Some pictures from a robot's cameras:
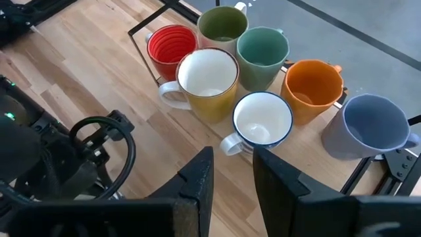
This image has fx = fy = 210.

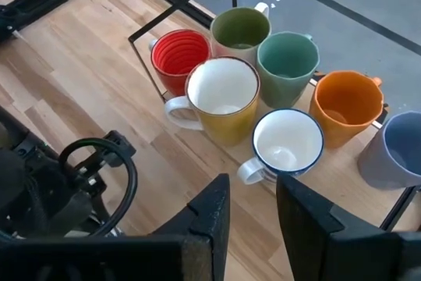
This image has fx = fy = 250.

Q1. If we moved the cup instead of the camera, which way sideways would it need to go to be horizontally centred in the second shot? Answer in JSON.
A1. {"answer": "left"}

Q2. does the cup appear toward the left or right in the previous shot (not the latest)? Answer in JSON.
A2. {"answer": "right"}

